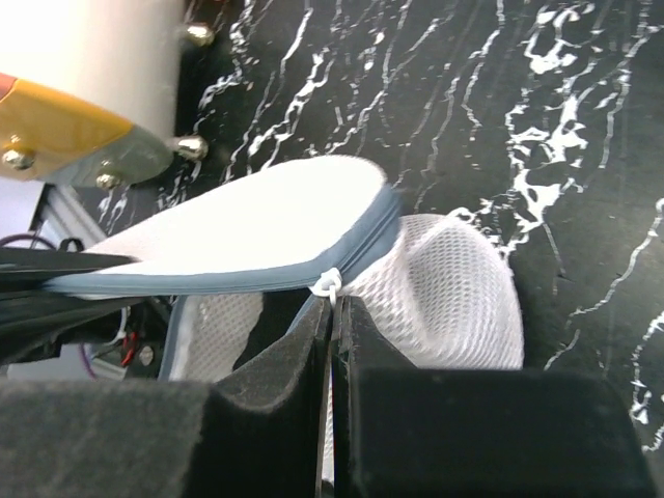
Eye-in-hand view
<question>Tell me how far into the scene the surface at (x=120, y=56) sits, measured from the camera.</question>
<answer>~377 millimetres</answer>
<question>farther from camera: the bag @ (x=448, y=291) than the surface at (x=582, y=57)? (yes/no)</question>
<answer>no</answer>
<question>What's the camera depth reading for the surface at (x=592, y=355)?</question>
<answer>~227 millimetres</answer>
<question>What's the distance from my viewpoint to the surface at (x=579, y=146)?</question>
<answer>~245 millimetres</answer>
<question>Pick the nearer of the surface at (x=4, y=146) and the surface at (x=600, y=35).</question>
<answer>the surface at (x=600, y=35)</answer>
